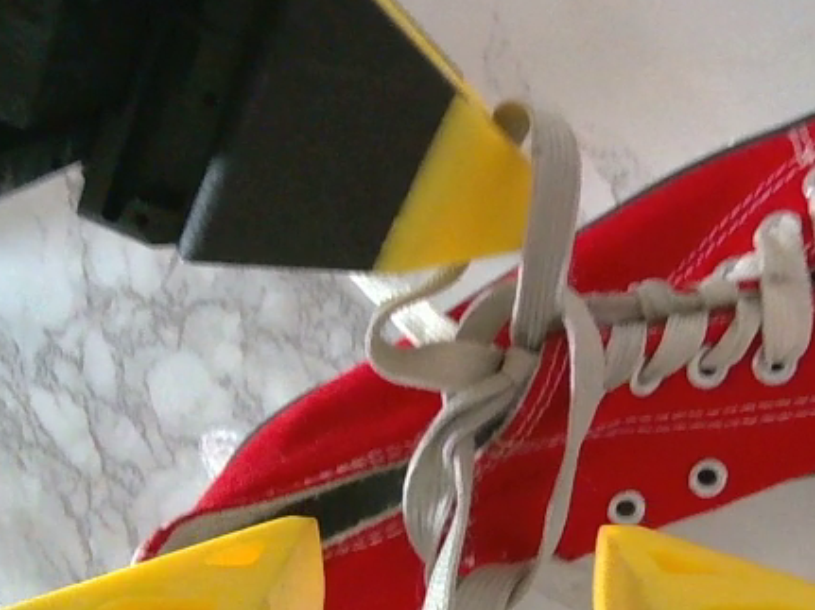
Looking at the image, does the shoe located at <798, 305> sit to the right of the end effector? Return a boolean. true
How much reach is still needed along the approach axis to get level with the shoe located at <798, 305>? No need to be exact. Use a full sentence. Along where the gripper points, the separation between its tips and the shoe located at <798, 305> is 8 cm.
